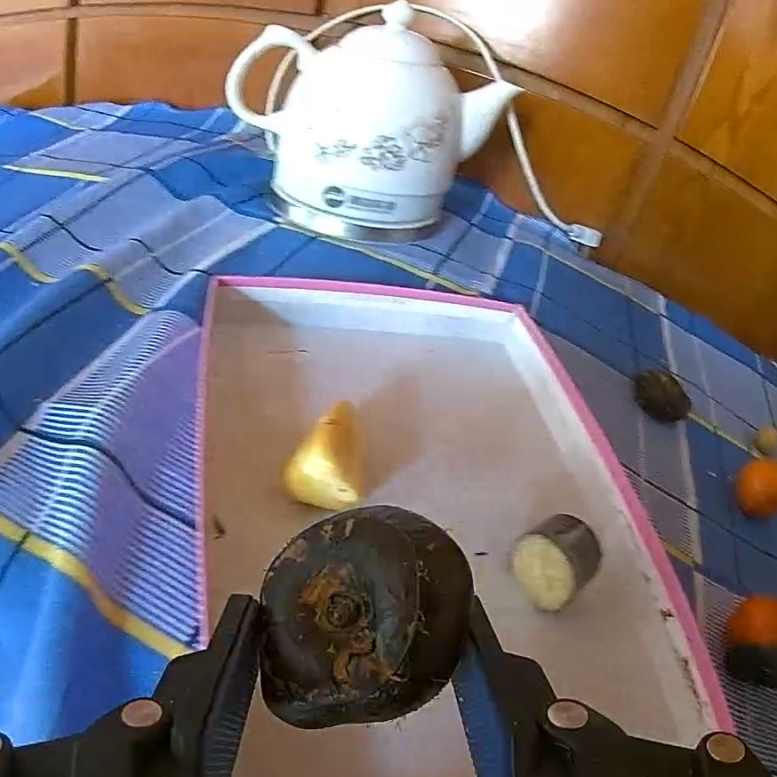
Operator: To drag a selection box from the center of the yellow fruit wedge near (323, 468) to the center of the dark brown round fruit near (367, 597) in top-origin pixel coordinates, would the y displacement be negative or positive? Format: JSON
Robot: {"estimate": "positive"}
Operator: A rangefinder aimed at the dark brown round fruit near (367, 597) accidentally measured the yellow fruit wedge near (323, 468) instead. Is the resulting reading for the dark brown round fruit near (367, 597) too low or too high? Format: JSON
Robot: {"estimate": "too high"}
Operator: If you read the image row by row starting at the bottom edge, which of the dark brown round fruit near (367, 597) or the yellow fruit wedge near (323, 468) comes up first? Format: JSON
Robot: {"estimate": "the dark brown round fruit"}
